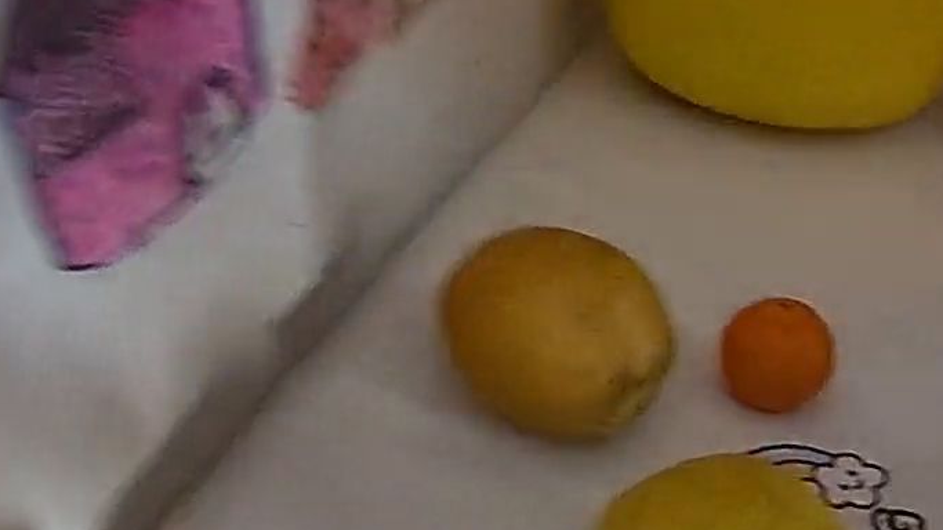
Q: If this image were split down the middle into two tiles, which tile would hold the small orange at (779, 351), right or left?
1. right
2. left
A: 1. right
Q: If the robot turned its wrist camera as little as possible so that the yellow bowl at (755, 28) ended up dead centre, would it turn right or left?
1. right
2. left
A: 1. right
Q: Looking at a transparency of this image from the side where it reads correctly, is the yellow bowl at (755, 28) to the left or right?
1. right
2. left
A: 1. right
